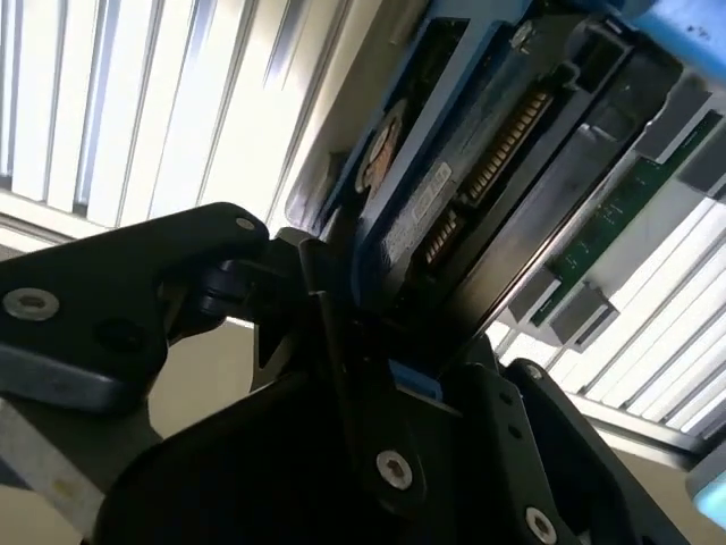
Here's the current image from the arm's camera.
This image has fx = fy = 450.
Question: Determine whether the point at column 359, row 459 is positioned at a distance of less than 3 cm from the camera. Return JSON.
Answer: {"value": false}

Question: The point at column 566, row 153 or the point at column 199, row 83: which one is farther away from the camera? Return JSON.
Answer: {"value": "point at column 199, row 83"}

Question: I'd like the distance from the camera to the point at column 25, row 26. Report lengths in centimetres. Round it. Return JSON.
Answer: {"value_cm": 21}

Question: So how far away from us is the point at column 596, row 283 in this picture in centimetres? Round it. Return JSON.
Answer: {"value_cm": 27}

Question: Need depth of the point at column 370, row 358 from the camera. Report lengths in centimetres. Round it. Return JSON.
Answer: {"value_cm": 9}

Question: depth from camera for the point at column 600, row 338
Report lengths in centimetres. Round it. Return JSON.
Answer: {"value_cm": 30}

Question: If you stretched a string from the point at column 566, row 153 straight to the point at column 596, row 283, how long would it be in centimetres? Round it. Return JSON.
Answer: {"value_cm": 21}

